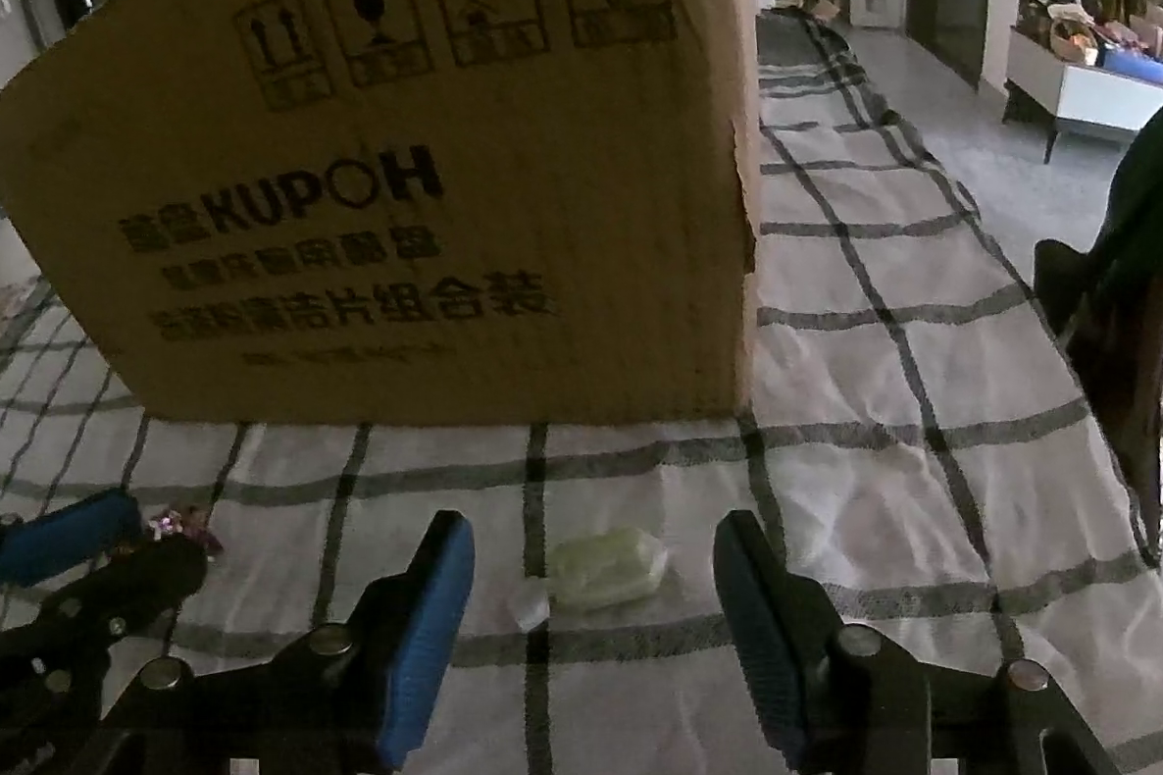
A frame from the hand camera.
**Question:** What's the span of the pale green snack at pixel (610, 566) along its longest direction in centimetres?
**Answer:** 3.2 centimeters

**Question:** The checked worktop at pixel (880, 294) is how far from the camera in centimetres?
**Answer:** 19.4 centimeters

